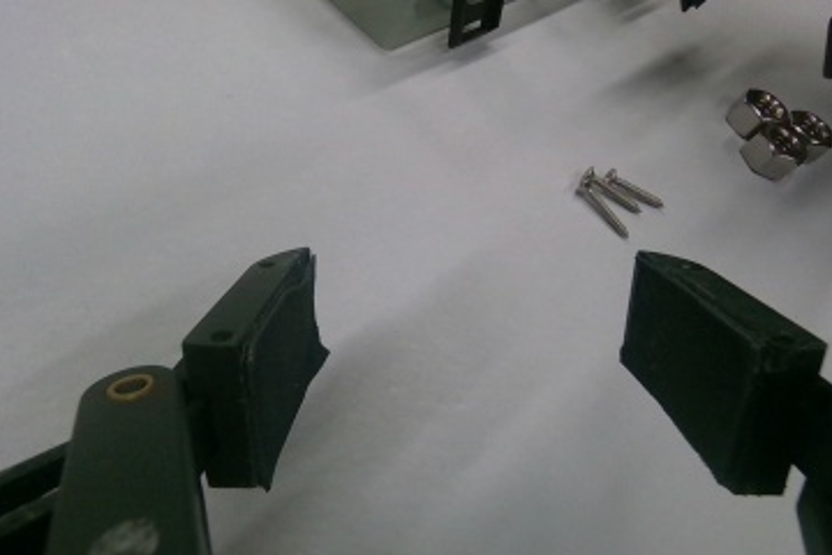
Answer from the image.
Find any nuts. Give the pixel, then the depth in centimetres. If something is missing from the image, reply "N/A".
780,132, 20.9 cm

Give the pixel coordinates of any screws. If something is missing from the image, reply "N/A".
613,197

